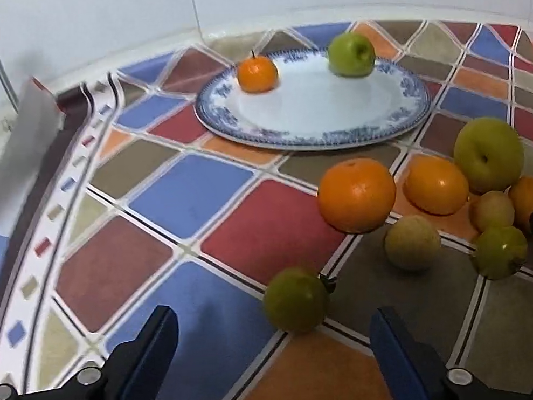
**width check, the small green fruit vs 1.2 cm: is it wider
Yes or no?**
Yes.

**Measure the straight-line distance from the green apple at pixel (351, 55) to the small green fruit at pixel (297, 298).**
26.4 cm.

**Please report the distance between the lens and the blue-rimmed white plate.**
23.8 cm.

